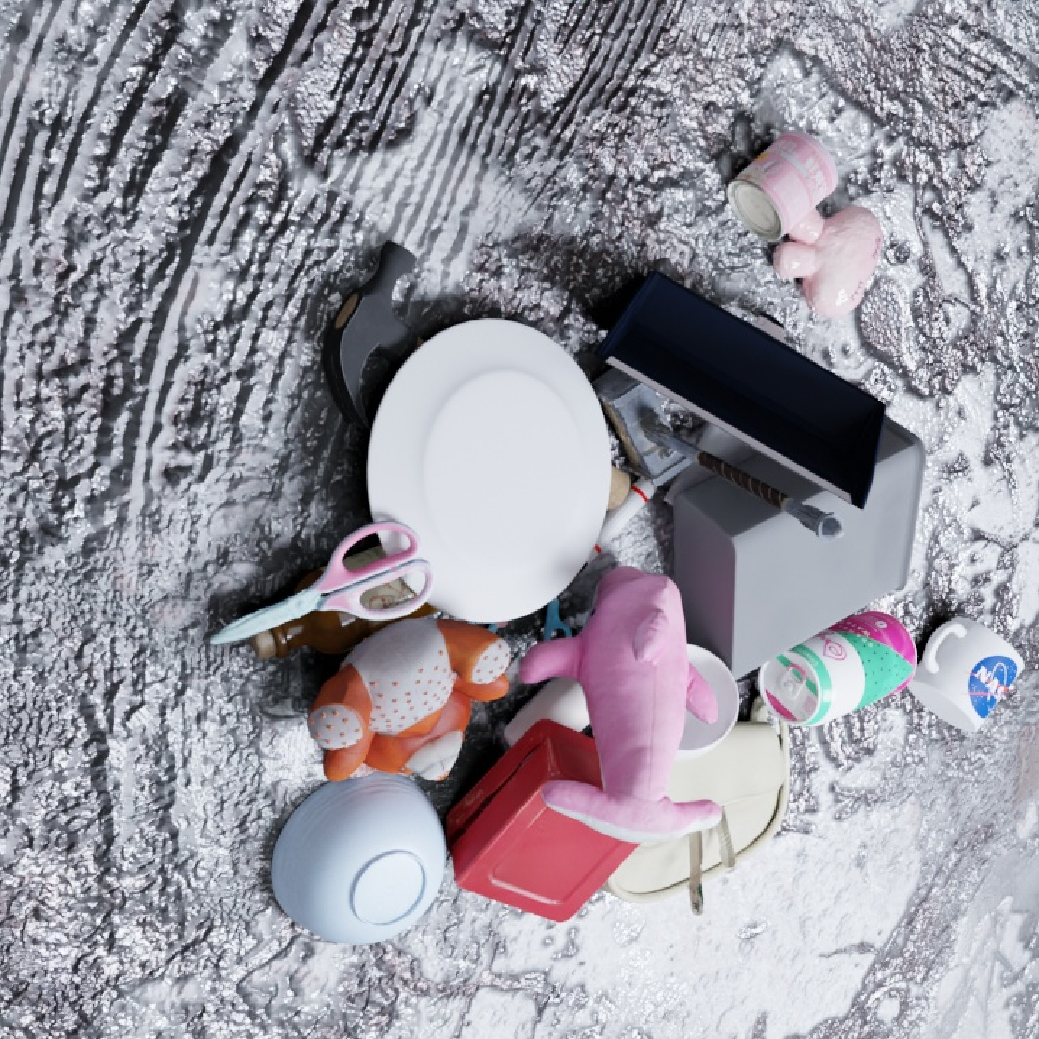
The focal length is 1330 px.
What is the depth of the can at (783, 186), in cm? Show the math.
Opposite edges: (742, 224), (825, 147)
Real size across the line of sight ≈ 9.9 cm
Apparent size = √((825 − 742)² + (224 − 147)²) = 113 px
Depth = focal length × real size / apparent size = 1330 × 9.9 / 113 = 116.5 cm
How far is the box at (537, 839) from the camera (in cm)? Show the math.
Opposite edges: (594, 740), (457, 883)
Real size across the line of sight ≈ 17.1 cm
Apparent size = √((594 − 457)² + (883 − 740)²) = 198 px
Depth = focal length × real size / apparent size = 1330 × 17.1 / 198 = 114.9 cm
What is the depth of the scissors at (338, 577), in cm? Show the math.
Opposite edges: (219, 631), (428, 601)
Real size across the line of sight ≈ 15.7 cm
Apparent size = √((428 − 219)² + (631 − 601)²) = 211 px
Depth = focal length × real size / apparent size = 1330 × 15.7 / 211 = 99.0 cm
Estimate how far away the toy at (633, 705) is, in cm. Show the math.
Opposite edges: (624, 567), (624, 841)
Real size across the line of sight ≈ 22.7 cm
Apparent size = 841 − 567 = 274 px
Depth = focal length × real size / apparent size = 1330 × 22.7 / 274 = 110.2 cm
